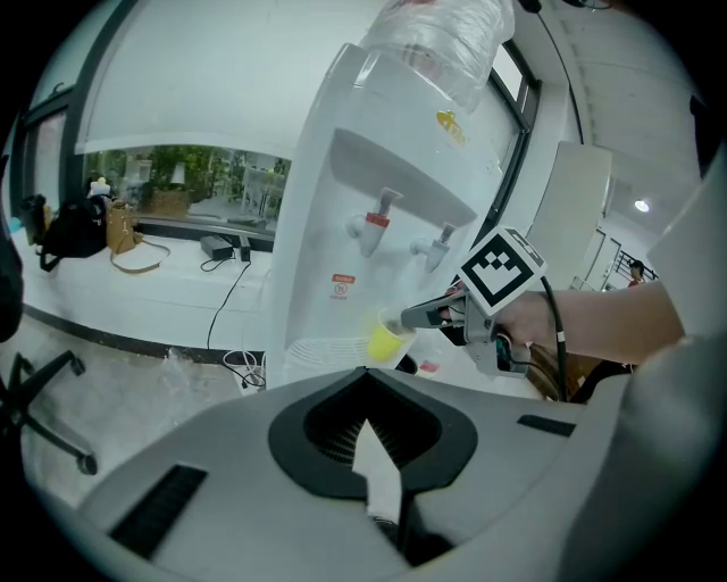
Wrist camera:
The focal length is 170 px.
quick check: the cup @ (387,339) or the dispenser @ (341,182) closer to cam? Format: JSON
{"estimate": "dispenser"}
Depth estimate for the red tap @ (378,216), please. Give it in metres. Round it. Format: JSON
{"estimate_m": 0.17}
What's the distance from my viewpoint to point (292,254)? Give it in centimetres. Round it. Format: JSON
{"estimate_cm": 17}
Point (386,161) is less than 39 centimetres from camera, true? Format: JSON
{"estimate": true}
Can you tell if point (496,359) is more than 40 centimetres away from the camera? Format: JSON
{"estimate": false}
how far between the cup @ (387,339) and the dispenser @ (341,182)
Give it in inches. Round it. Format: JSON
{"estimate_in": 10}
